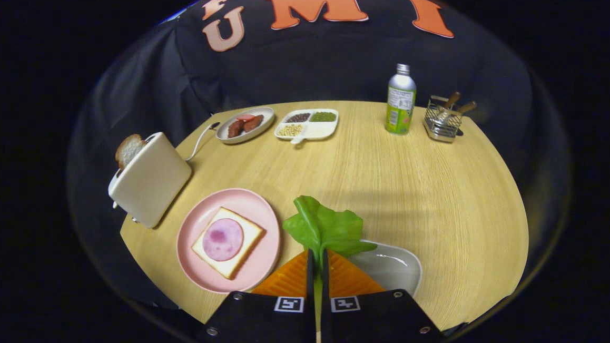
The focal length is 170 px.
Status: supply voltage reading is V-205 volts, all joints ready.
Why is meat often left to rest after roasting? Resting helps the meat hold on to its juices when it is sliced.
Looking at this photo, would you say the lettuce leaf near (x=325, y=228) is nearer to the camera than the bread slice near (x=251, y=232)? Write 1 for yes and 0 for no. 1
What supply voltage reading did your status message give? The supply voltage reading was V-205 volts.
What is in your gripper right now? A green lettuce leaf
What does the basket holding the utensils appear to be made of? It looks like it is made of metal wire.
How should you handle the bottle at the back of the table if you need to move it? Grip it firmly around the body and keep it upright so it doesn't tip over.
